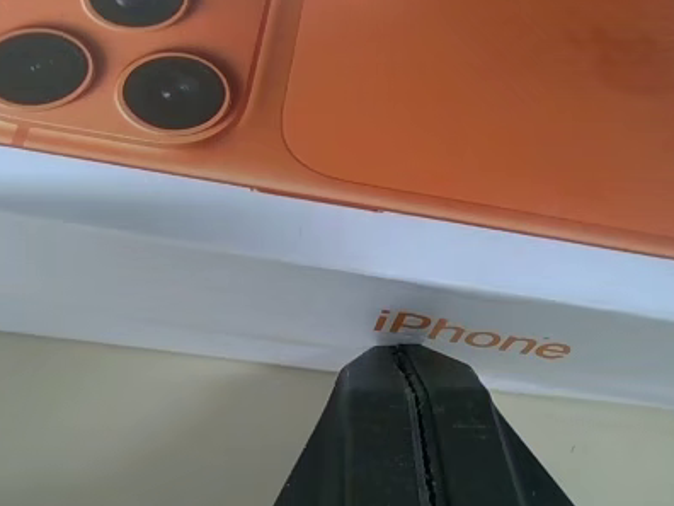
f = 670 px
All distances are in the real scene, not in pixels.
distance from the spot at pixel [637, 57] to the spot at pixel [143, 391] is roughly 4 inches
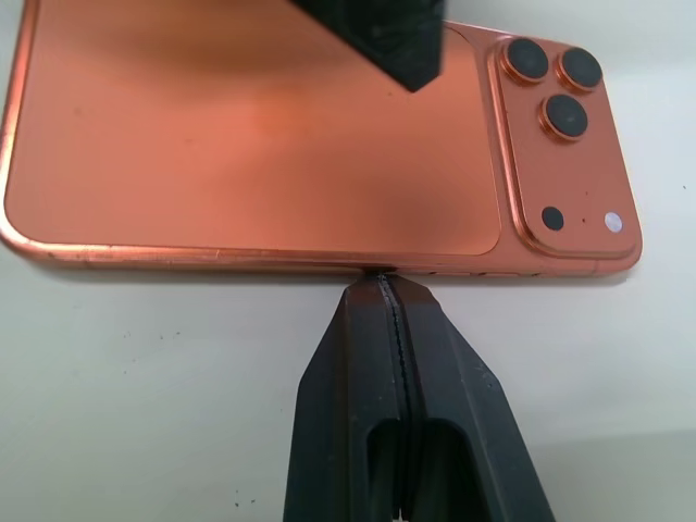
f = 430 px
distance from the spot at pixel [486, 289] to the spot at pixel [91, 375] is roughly 3 inches
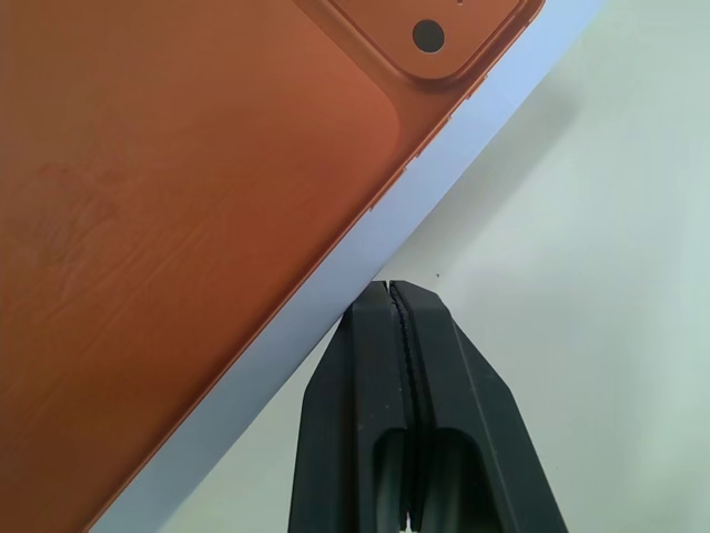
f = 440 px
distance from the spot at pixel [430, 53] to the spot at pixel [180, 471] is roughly 4 inches
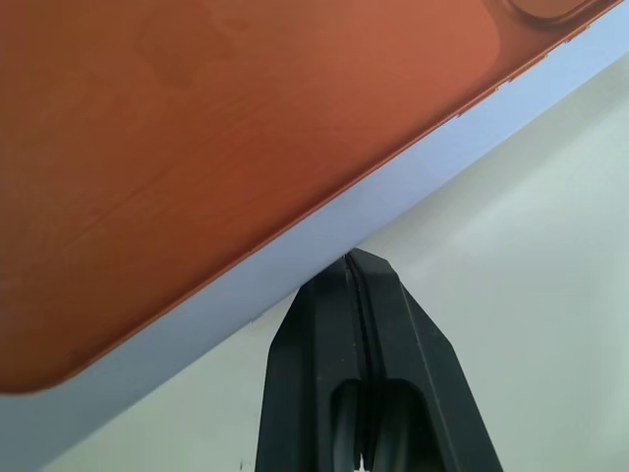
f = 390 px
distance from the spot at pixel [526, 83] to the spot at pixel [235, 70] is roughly 2 inches
